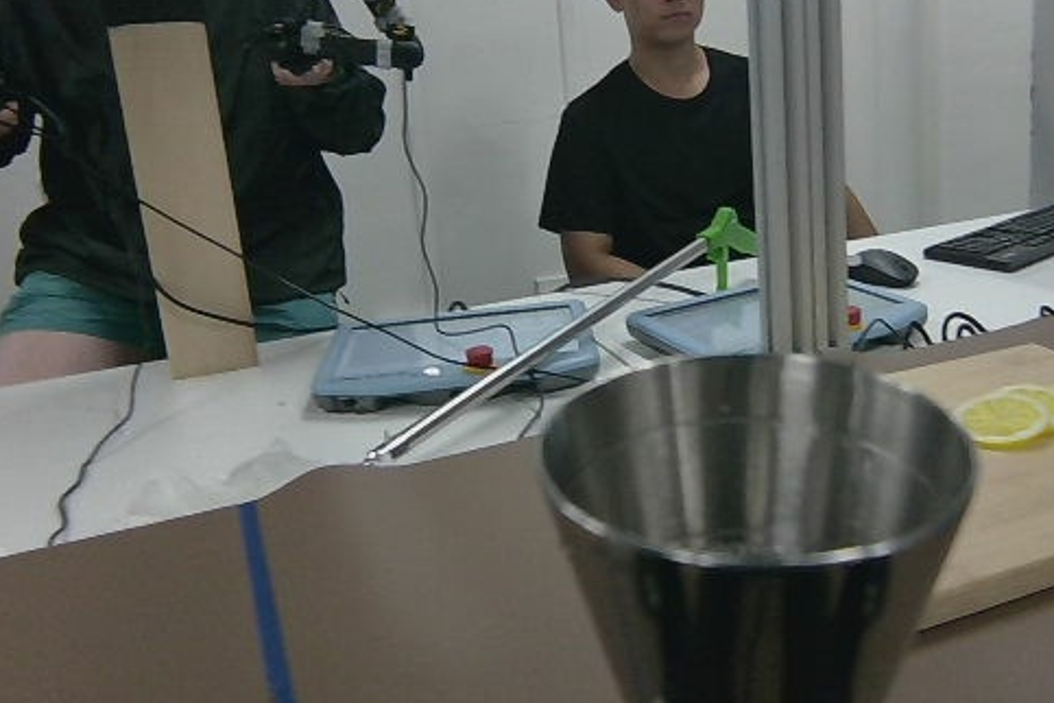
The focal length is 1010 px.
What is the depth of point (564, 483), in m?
0.121
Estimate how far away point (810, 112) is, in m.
0.719
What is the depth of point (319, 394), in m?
1.023
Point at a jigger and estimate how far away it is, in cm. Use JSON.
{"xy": [758, 509], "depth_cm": 14.1}
